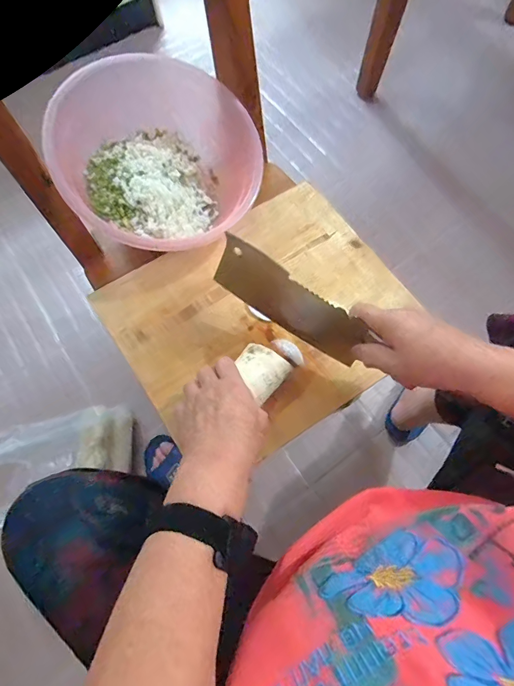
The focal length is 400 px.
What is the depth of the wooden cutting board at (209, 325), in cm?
52.5
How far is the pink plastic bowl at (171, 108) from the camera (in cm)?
55.0
